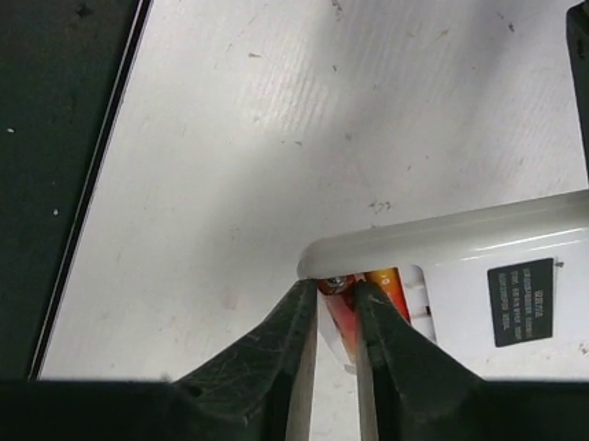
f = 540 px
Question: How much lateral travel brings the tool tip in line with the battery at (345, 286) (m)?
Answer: Right by 0.003 metres.

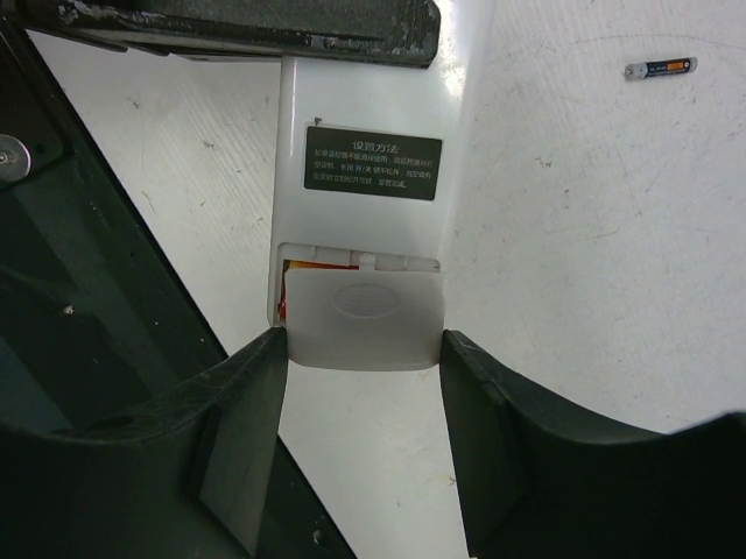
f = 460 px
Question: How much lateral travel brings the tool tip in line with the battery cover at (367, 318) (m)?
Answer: Right by 0.002 metres.

